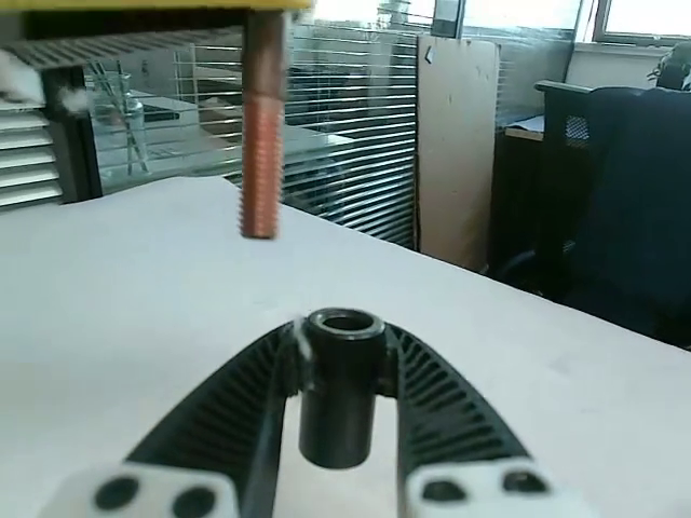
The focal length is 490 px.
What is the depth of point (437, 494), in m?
0.073
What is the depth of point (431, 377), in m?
0.106
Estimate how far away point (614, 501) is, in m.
0.271
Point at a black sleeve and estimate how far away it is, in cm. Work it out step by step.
Pixel: (342, 383)
Endpoints: (342, 308), (342, 468)
Size in pixels = 468 − 308 = 160 px
Real size ≈ 4.2 cm
Depth = focal length × real size / size in pixels = 490 × 4.2 / 160 = 12.9 cm
